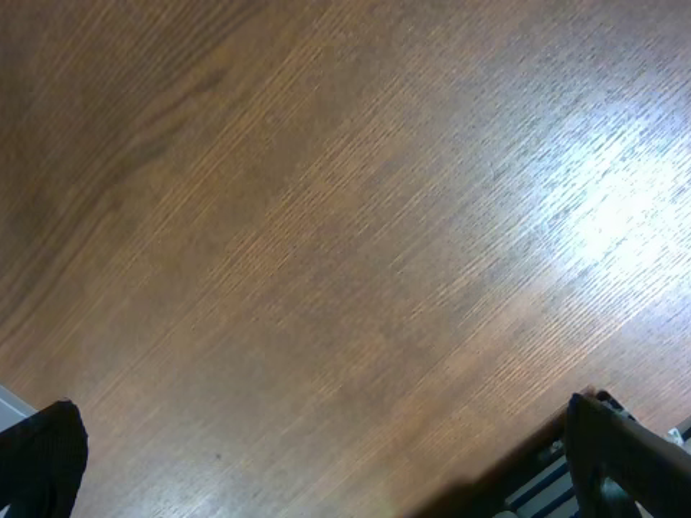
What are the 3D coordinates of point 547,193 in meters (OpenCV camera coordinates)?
(0.119, -0.039, 0.286)

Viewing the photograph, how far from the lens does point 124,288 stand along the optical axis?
0.937 ft

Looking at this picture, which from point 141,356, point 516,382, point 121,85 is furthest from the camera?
point 516,382

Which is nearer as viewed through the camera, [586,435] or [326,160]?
[586,435]

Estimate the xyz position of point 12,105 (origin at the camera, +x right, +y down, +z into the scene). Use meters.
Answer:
(-0.189, -0.087, 0.248)

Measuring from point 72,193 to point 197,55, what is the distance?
0.111 m

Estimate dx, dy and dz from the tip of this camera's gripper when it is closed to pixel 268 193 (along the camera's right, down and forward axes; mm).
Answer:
(-38, -73, 179)

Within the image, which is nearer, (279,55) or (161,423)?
(279,55)

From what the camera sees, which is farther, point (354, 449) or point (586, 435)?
point (354, 449)

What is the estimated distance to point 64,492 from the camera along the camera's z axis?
83 mm

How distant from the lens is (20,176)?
260mm

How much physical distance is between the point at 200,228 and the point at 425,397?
188 mm

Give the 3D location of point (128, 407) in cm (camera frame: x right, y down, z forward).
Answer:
(-15.1, 10.4, 31.3)

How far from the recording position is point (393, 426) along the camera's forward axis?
0.331 m

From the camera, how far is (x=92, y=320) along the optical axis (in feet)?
0.954

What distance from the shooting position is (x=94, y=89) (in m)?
0.249

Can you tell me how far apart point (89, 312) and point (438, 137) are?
0.242m

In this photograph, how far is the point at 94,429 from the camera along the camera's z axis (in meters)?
0.317

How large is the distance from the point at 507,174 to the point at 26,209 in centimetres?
28.8

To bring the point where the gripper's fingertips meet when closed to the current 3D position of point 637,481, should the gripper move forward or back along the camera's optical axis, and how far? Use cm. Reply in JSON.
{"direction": "back", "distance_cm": 1.8}

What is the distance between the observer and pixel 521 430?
33.8 centimetres

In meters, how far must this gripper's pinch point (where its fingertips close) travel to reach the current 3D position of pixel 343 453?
0.263

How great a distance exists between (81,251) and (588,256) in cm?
31.4

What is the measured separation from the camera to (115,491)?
335 mm

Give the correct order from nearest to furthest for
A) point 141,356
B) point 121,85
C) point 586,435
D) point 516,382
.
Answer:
point 586,435, point 121,85, point 141,356, point 516,382

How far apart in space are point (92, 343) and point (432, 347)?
0.737 ft

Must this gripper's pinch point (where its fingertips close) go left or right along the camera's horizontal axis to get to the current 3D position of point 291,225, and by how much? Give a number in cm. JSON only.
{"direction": "left", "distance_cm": 2.5}
